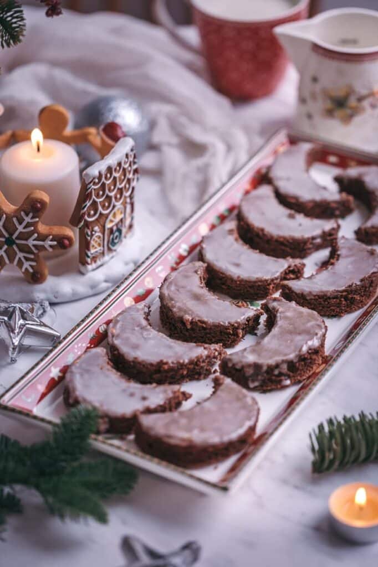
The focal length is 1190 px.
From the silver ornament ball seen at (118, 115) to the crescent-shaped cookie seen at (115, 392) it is 25.2 cm.
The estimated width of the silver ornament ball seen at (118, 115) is 5.1 cm.
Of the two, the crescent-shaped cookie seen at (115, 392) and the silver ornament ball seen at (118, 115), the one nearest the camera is the crescent-shaped cookie.
